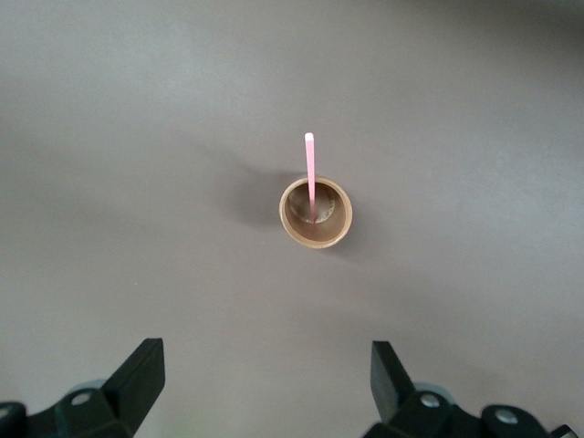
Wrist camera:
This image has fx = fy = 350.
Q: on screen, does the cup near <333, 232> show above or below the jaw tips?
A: above
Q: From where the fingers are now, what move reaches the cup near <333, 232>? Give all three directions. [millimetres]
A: 61 millimetres to the right, 14 millimetres up and 273 millimetres forward
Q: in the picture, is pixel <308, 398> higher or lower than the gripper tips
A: lower
